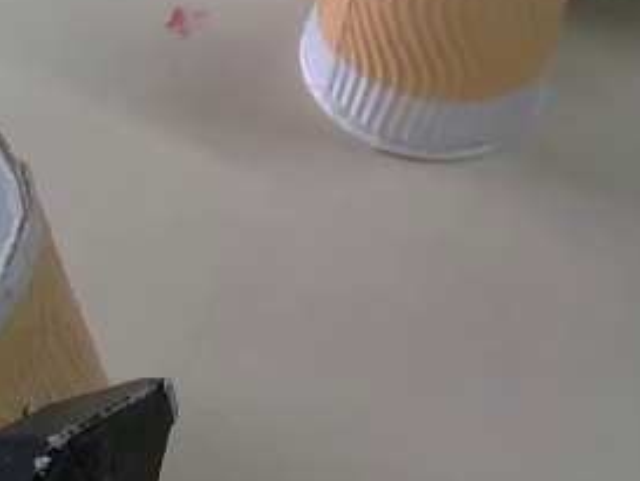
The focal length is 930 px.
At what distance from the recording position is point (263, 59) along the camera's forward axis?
0.272 m

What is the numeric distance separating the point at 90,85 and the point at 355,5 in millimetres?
75

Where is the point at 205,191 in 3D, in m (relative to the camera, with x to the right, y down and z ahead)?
(-0.029, -0.012, 0.241)

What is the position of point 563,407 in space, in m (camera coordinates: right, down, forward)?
(0.058, 0.039, 0.213)

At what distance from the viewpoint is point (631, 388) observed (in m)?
0.218

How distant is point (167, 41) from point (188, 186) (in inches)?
2.08

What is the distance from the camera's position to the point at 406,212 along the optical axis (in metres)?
0.244

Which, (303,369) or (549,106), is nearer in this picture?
(303,369)

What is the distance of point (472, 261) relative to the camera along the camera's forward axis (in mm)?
236

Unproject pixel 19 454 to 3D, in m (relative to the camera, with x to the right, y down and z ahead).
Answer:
(-0.024, 0.017, 0.076)

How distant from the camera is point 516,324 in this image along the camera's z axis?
22.6 centimetres

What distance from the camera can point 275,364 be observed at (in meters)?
0.212

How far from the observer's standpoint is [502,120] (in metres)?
0.255

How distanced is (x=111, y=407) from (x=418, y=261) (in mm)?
151

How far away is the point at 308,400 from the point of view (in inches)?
8.16

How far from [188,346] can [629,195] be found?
0.130m

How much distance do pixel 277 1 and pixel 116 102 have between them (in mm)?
63

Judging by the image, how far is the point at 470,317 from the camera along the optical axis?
0.741 feet

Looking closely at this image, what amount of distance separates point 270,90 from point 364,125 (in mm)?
29
